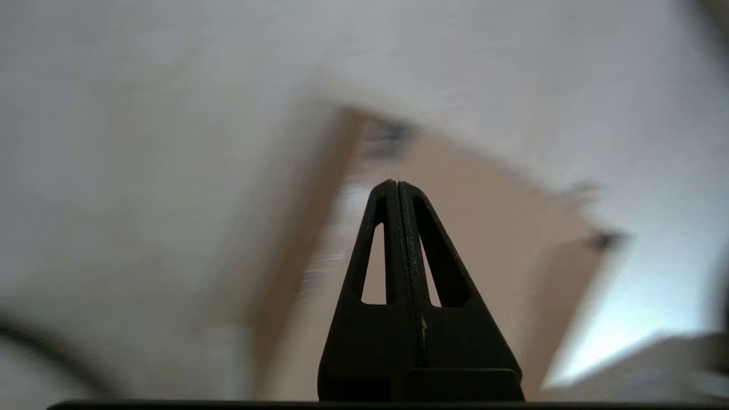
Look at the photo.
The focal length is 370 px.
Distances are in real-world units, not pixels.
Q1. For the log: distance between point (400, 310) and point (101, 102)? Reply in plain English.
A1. Looks like 302mm.

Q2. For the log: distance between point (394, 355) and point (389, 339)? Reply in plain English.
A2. Looks like 4mm.

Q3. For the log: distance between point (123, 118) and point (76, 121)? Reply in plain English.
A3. Looks like 34mm.

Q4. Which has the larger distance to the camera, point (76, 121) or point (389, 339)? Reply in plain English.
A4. That's point (76, 121).

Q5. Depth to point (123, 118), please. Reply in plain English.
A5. Around 280mm.

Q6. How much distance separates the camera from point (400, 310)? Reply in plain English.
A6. 81mm from the camera.

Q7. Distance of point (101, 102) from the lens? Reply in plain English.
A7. Approximately 277mm.

